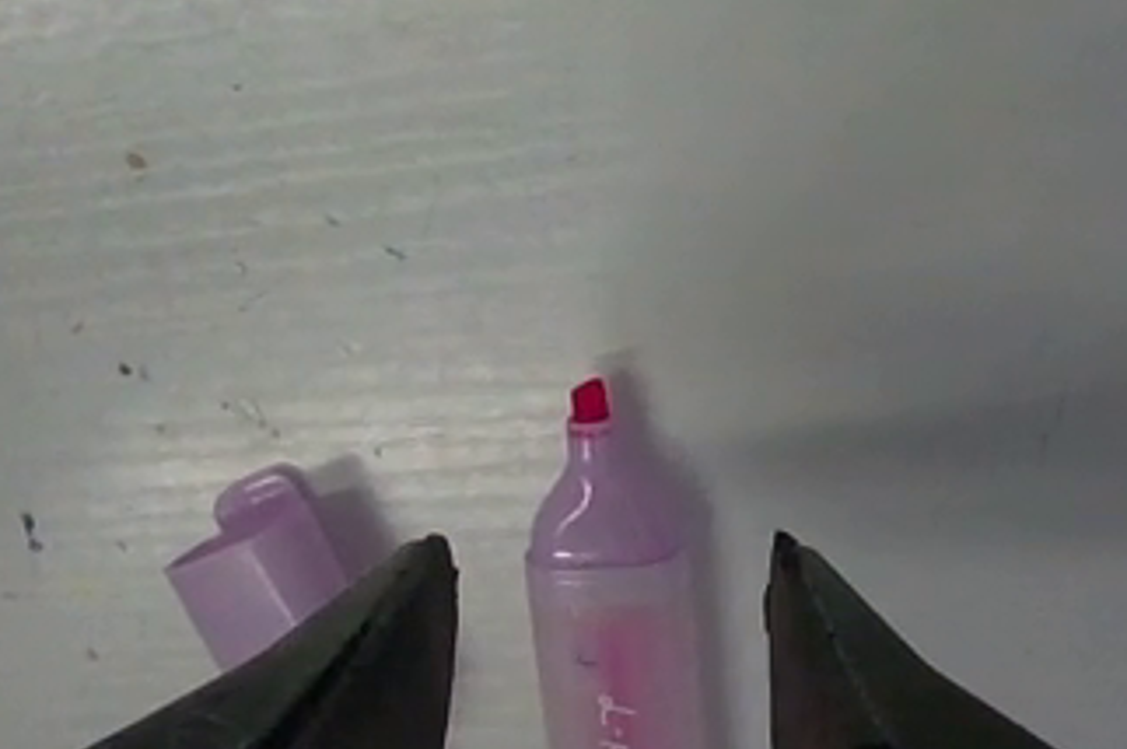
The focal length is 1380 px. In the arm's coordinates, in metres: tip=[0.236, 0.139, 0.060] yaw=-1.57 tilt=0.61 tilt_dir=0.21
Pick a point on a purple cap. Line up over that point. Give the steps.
Purple cap: at (250, 582)
Spot straight below the gripper: (675, 438)
Gap right in the picture ≈ -0.059 m
Gap up in the picture ≈ -0.019 m
Picture right, in the arm's axes = (cos(yaw), sin(yaw)) = (cos(-1.57), sin(-1.57)) = (0.001, -1.000)
Picture up, in the arm's axes = (-sin(yaw), cos(yaw)) = (1.000, 0.001)
Move = gap right · picture right + gap up · picture up = -0.059 · (0.001, -1.000) + (-0.019) · (1.000, 0.001) = (-0.019, 0.059) m
Target = tip + move = (0.236, 0.139) + (-0.019, 0.059) = (0.217, 0.198) m
Length of the move = √((-0.019)² + 0.059²) = 0.062 m
Lined up already (within 0.02 m)? 0.062 ≥ 0.02, so no
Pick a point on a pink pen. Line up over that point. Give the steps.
Pink pen: at (607, 565)
Spot straight below the gripper: (675, 438)
Gap right in the picture ≈ -0.010 m
Gap up in the picture ≈ -0.019 m
Picture right, in the arm's axes = (cos(yaw), sin(yaw)) = (cos(-1.57), sin(-1.57)) = (0.001, -1.000)
Picture up, in the arm's axes = (-sin(yaw), cos(yaw)) = (1.000, 0.001)
Move = gap right · picture right + gap up · picture up = -0.010 · (0.001, -1.000) + (-0.019) · (1.000, 0.001) = (-0.019, 0.010) m
Target = tip + move = (0.236, 0.139) + (-0.019, 0.010) = (0.217, 0.149) m
Length of the move = √((-0.019)² + 0.010²) = 0.021 m
Lined up already (within 0.02 m)? 0.021 ≥ 0.02, so no
